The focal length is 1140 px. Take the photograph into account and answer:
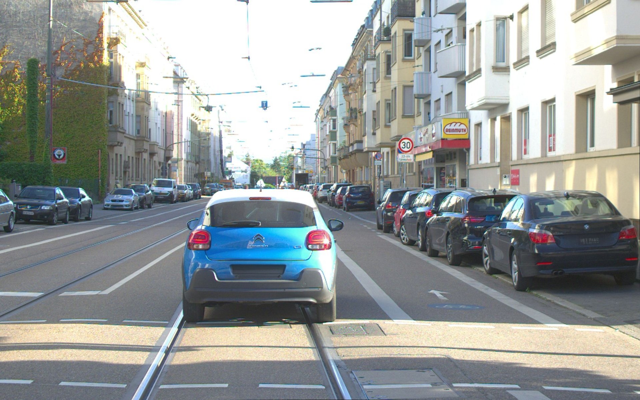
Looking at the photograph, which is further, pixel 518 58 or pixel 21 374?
pixel 518 58

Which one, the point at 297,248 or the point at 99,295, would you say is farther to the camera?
the point at 99,295

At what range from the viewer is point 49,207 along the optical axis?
42.2m

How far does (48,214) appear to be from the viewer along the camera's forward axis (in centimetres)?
4218

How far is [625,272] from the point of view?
16504mm

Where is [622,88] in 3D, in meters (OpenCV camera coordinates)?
(5.92, -2.07, 22.21)

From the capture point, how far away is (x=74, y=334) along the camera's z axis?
37.4 ft

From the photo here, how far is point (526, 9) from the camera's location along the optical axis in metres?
36.7

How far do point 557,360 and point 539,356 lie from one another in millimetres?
278

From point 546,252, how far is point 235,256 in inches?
251

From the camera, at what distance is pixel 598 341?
38.8ft

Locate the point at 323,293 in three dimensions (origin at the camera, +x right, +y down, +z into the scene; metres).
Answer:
(0.06, 1.00, 11.72)

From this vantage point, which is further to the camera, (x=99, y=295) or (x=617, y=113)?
(x=617, y=113)

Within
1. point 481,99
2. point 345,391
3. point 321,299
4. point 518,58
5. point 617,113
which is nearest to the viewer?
point 345,391

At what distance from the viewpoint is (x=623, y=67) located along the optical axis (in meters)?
25.9

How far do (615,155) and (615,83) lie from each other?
168 centimetres

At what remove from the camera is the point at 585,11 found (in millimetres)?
25666

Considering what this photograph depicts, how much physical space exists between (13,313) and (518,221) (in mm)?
8472

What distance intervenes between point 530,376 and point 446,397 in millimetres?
1271

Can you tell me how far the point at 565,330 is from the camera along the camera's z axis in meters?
12.6

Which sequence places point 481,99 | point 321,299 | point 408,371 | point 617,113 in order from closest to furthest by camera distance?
point 408,371 < point 321,299 < point 617,113 < point 481,99

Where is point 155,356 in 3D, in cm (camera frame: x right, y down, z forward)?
(-144, 141, 1013)

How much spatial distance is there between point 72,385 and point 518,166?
104 feet
